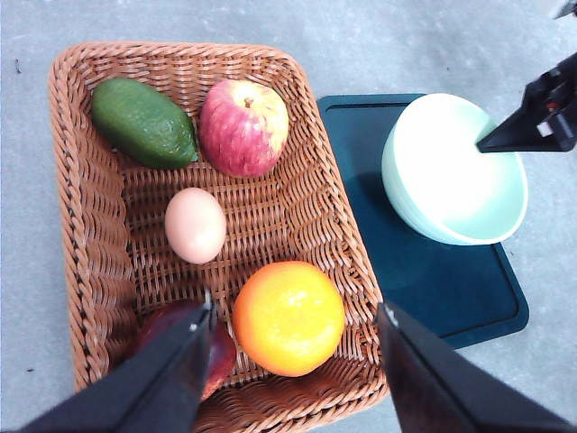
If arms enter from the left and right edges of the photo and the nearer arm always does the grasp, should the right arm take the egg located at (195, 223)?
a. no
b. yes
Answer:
a.
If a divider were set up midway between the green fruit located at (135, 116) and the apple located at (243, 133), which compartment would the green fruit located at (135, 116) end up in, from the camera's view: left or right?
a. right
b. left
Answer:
b.
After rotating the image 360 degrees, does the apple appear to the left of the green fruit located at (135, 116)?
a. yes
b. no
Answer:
b.
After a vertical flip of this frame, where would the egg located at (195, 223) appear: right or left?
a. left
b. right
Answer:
a.
